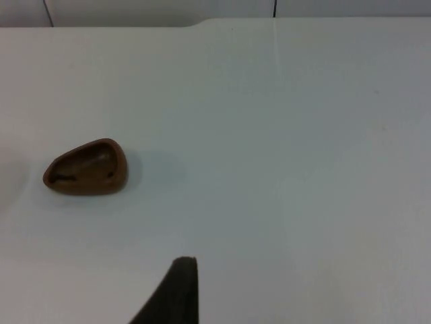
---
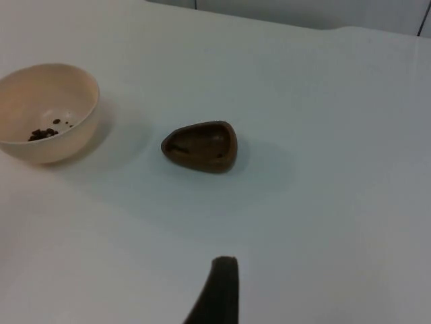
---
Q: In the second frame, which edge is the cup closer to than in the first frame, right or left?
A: right
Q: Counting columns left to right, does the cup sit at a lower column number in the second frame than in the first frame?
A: no
